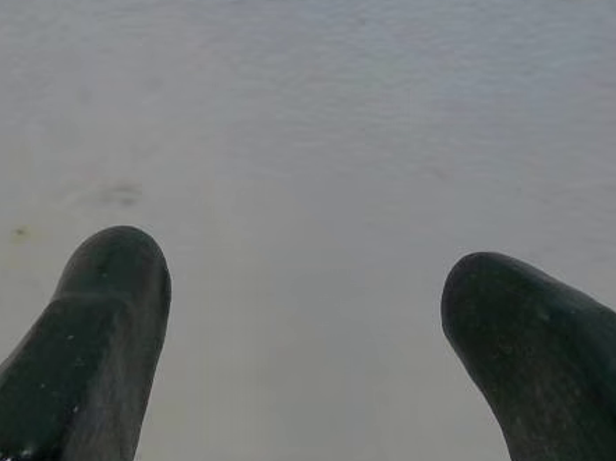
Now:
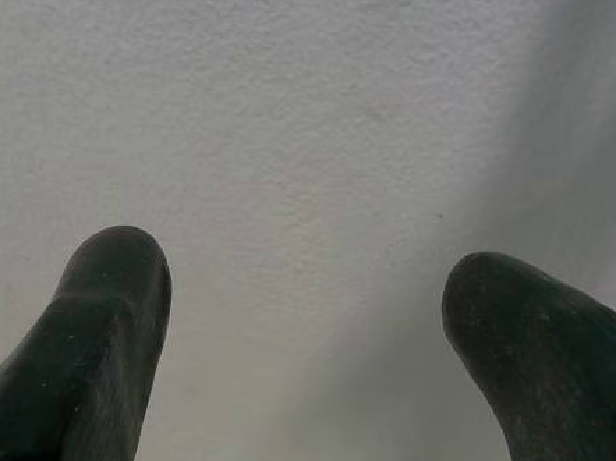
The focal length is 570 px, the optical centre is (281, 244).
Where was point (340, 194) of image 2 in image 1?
[375, 246]
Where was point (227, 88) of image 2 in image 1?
[317, 170]
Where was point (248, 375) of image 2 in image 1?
[286, 386]
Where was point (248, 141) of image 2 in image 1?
[323, 205]
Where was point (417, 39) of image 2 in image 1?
[434, 153]
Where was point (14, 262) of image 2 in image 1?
hidden
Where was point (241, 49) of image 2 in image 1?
[330, 148]
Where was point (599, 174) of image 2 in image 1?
[541, 248]
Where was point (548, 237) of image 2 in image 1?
hidden
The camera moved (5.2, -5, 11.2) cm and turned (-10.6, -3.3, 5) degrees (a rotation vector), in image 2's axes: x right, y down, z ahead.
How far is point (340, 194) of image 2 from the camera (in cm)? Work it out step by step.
Match in image 1: (375, 246)
Lens distortion: small
Corrected for the turn = (375, 246) rotated by (10.6, 3.3, -5) degrees = (406, 129)
Shift in x = 406 − 340 = 66 px
Pixels from centre = 406 − 281 = 125 px
Depth = (focal length × move right − pixels from centre × move ahead) ÷ shift = (570 × 5.2 − 125 × 11.2) ÷ 66 = (2964 − 1400) ÷ 66 = 1564 ÷ 66 = 23.7 cm
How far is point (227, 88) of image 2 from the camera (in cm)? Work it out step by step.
Match in image 1: (317, 170)
Lens distortion: small
Corrected for the turn = (317, 170) rotated by (10.6, 3.3, -5) degrees = (341, 54)
Shift in x = 341 − 227 = 114 px
Pixels from centre = 341 − 281 = 60 px
Depth = (focal length × move right − pixels from centre × move ahead) ÷ shift = (570 × 5.2 − 60 × 11.2) ÷ 114 = (2964 − 672) ÷ 114 = 2292 ÷ 114 = 20.1 cm
